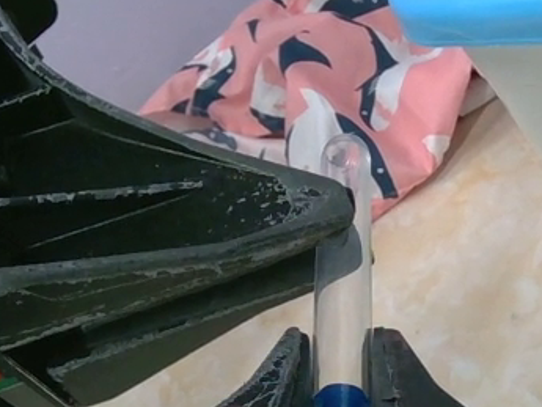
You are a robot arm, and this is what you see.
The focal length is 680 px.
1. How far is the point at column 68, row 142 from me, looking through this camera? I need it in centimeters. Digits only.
18.2
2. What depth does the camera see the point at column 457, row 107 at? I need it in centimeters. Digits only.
46.8
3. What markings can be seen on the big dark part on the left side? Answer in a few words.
Pale scuffs and scratches
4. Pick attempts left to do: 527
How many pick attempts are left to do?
There are 527 pick attempts left to do.
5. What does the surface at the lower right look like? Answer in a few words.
Cream and beige, marble-like surface
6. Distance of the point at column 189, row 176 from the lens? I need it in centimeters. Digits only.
16.7
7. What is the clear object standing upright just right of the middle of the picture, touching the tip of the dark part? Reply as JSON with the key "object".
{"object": "clear plastic or glass tube with a rounded end"}
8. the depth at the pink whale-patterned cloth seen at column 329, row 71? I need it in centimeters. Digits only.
54.3
